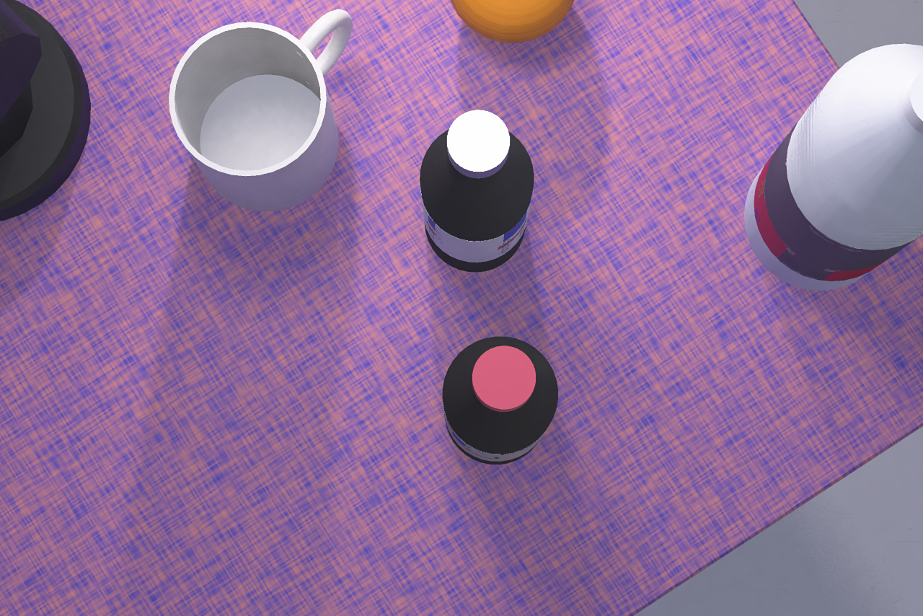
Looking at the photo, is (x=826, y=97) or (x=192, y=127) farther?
(x=192, y=127)

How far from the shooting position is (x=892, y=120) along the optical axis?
35.46 inches

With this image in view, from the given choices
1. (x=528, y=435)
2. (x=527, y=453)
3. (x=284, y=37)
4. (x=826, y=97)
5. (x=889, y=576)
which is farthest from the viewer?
(x=889, y=576)

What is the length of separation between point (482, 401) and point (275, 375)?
0.854 ft

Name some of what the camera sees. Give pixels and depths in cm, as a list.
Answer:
- mug [260, 110]: 118.5 cm

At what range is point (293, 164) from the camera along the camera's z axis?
1081 mm

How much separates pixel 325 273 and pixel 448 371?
0.571ft

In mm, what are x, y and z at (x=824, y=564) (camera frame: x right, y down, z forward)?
(329, 232, 1805)

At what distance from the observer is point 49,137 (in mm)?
1152

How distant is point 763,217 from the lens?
1.117 metres

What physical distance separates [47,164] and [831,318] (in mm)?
466

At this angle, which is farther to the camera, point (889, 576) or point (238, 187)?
point (889, 576)

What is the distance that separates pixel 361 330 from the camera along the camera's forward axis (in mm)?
1173

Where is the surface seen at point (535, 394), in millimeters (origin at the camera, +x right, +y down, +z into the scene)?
(37, 43, 994)

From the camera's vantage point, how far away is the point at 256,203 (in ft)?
3.789

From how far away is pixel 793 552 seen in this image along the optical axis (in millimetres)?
1806

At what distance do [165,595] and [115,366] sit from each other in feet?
0.449

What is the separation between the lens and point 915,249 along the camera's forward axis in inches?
46.42
